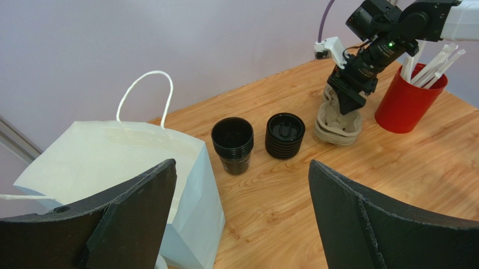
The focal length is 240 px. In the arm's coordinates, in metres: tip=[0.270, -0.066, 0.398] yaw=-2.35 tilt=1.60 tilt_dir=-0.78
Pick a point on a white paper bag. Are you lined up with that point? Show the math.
White paper bag: at (112, 151)
Going straight down, the gripper lands: below the picture
Gap right in the picture ≈ -0.210 m
Gap up in the picture ≈ 0.141 m
Picture right, in the arm's axes = (cos(yaw), sin(yaw)) = (cos(-2.35), sin(-2.35)) = (-0.703, -0.711)
Picture up, in the arm's axes = (-sin(yaw), cos(yaw)) = (0.711, -0.703)
Move = gap right · picture right + gap up · picture up = -0.210 · (-0.703, -0.711) + 0.141 · (0.711, -0.703) = (0.248, 0.050) m
New position = tip + move = (0.270, -0.066) + (0.248, 0.050) = (0.518, -0.016) m
Distance to move = √(0.248² + 0.050²) = 0.253 m
Lined up (within 0.02 m)? 0.253 ≥ 0.02, so no
